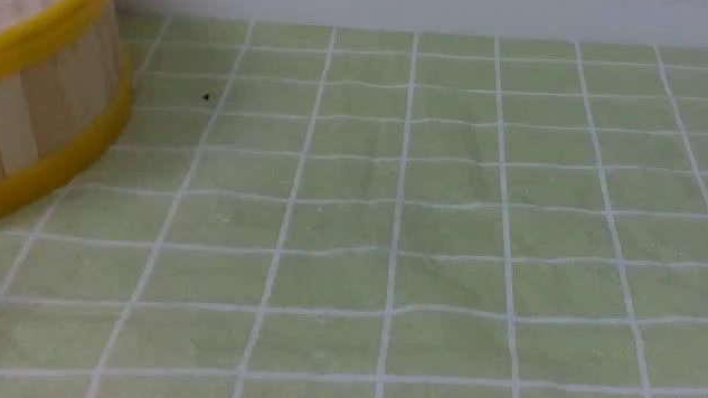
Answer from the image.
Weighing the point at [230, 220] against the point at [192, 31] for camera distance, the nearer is the point at [230, 220].
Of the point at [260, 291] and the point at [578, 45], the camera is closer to the point at [260, 291].
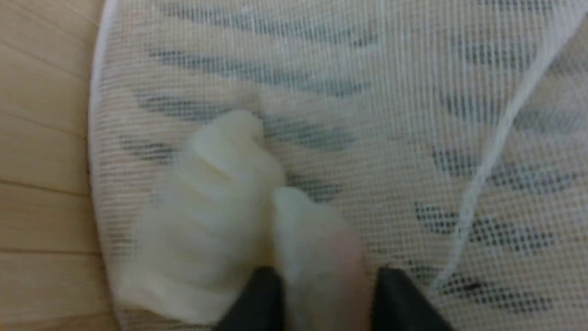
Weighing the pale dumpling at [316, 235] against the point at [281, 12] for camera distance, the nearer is the pale dumpling at [316, 235].
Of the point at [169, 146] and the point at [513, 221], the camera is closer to the point at [513, 221].
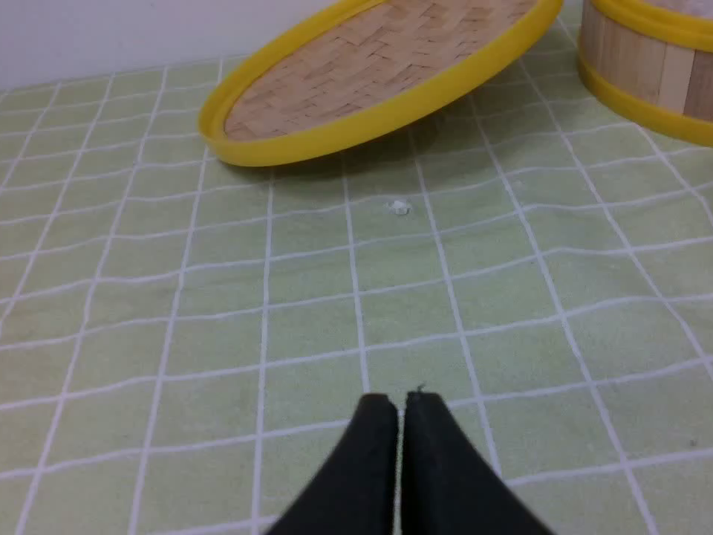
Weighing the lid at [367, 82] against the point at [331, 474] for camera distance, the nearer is the point at [331, 474].
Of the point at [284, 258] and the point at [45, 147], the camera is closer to the point at [284, 258].
